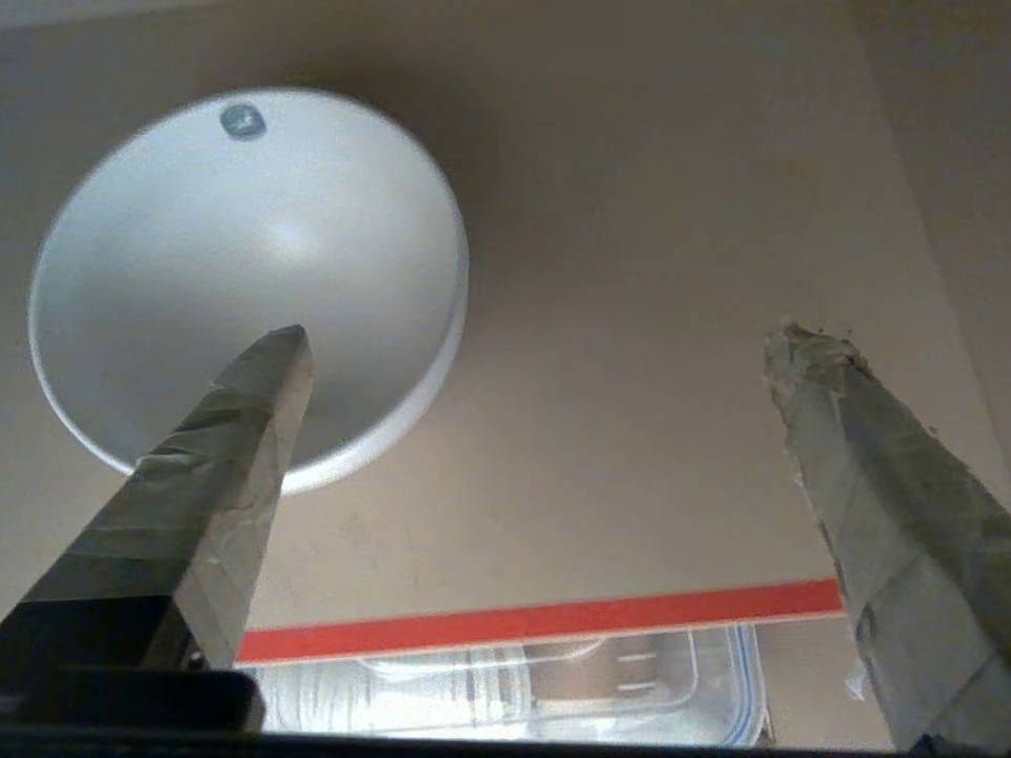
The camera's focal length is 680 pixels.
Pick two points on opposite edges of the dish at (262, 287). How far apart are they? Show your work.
Real size ≈ 11.7 cm
Opposite edges: (36, 259), (464, 313)
Size in the image = √((464 - 36)² + (313 - 259)²) = 431 px
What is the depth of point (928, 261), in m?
0.23
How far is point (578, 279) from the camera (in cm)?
23.3
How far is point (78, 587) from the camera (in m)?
0.07
